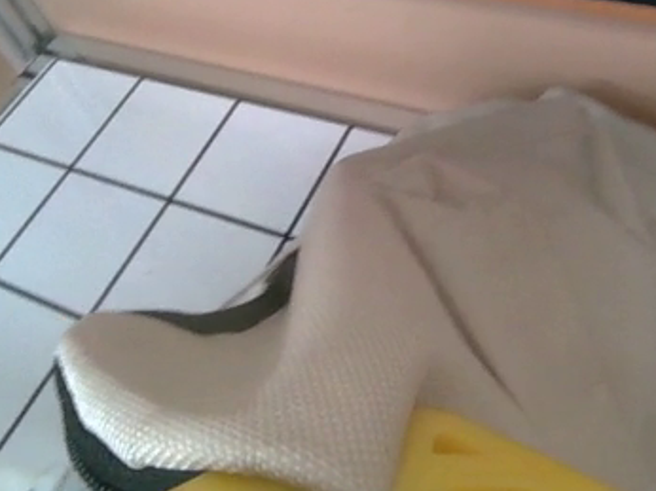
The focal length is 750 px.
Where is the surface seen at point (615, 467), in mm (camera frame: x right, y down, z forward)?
(130, 100, 340)

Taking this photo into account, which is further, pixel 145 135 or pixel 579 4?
pixel 145 135

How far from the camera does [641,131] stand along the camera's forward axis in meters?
0.423

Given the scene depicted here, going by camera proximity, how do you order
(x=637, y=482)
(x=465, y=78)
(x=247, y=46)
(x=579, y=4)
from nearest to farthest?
1. (x=637, y=482)
2. (x=579, y=4)
3. (x=465, y=78)
4. (x=247, y=46)

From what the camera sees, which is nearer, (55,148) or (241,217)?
(241,217)

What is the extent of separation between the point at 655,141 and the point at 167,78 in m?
0.382

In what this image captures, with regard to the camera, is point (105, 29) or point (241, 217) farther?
point (105, 29)

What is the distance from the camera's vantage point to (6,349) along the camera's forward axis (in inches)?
19.94

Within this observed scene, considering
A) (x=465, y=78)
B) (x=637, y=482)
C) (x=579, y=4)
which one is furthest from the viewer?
(x=465, y=78)

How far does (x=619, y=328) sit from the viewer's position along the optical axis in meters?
0.369

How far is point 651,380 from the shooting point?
0.360 m

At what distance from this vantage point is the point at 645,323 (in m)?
0.370

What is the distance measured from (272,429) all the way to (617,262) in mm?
345

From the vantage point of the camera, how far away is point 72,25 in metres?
0.684

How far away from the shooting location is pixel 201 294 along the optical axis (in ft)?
1.612

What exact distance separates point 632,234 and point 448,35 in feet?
0.558

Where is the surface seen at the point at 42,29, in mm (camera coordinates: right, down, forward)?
(-271, -205, 708)

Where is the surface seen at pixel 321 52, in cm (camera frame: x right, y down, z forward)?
(-0.5, -14.2, 54.1)

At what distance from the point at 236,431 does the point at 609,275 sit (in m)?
0.341

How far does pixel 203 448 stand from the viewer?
75 mm

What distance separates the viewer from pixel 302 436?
0.244 feet

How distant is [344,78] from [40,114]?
0.861 feet
